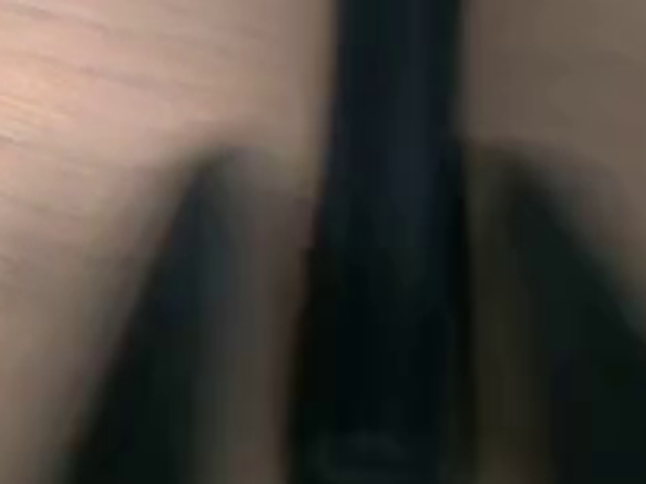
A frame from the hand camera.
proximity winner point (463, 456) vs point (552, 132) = point (463, 456)
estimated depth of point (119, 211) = 5.7 inches
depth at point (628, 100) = 5.9 inches
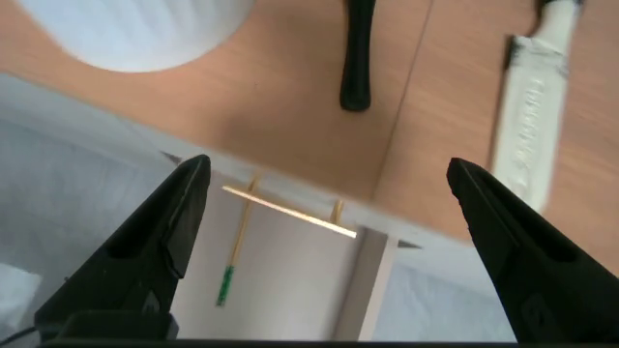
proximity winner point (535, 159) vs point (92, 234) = point (535, 159)
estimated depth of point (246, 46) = 9.4 inches
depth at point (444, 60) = 10.3 inches
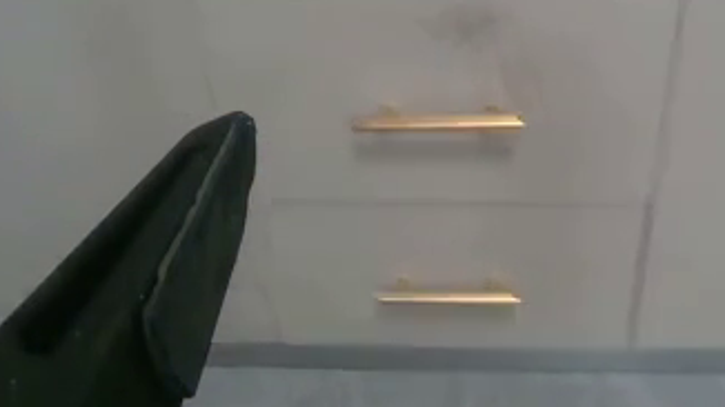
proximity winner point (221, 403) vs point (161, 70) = point (161, 70)
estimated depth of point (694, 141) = 25.4 inches
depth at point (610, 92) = 24.5 inches
